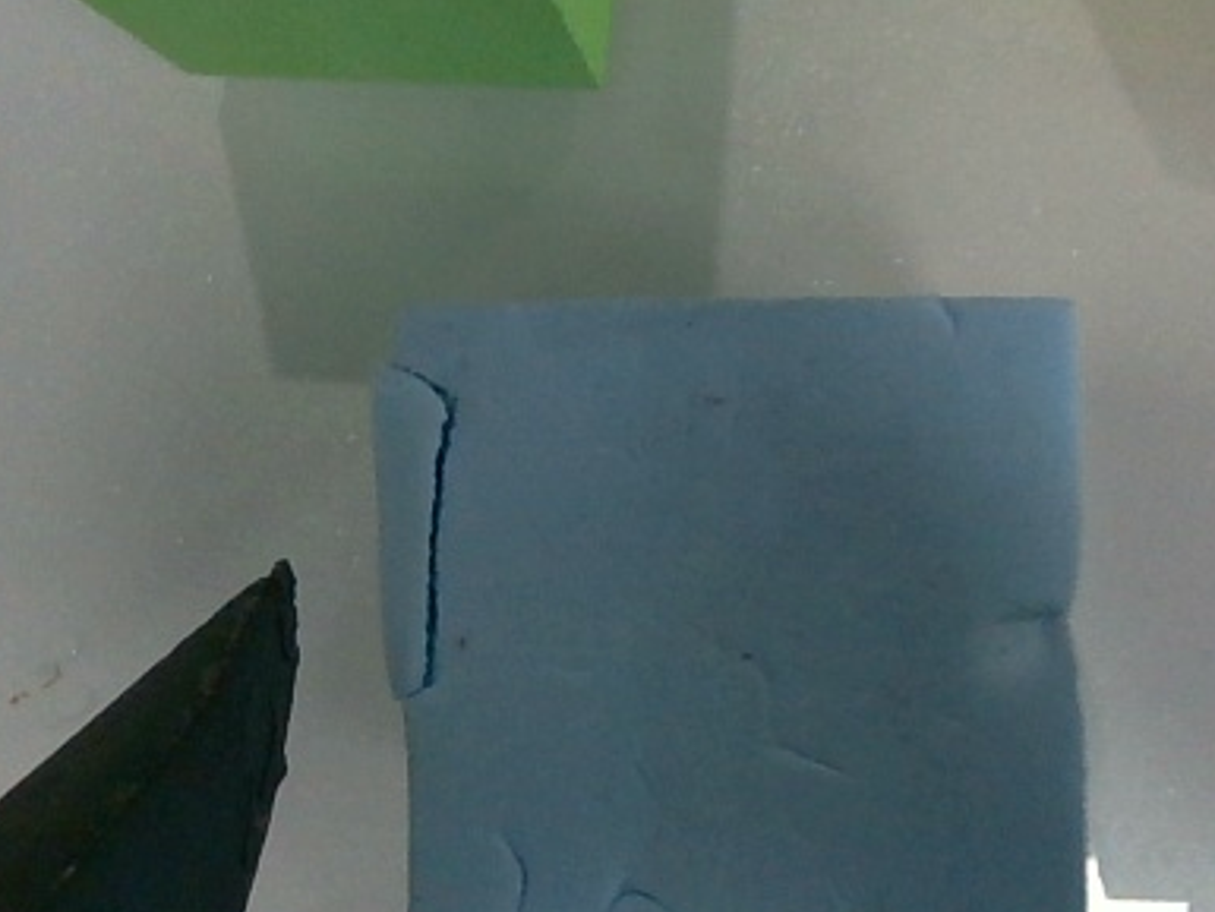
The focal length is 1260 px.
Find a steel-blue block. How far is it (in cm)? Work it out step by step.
Position in the image: (743, 657)
Edge pixels: (393, 685), (1078, 674)
Apparent size = √((1078 − 393)² + (685 − 674)²) = 685 px
True size ≈ 5.6 cm
Distance = focal length × true size ÷ apparent size = 1260 × 5.6 ÷ 685 = 10.3 cm
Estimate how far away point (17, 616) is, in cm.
18.3
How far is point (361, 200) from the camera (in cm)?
18.7
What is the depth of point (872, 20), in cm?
18.3
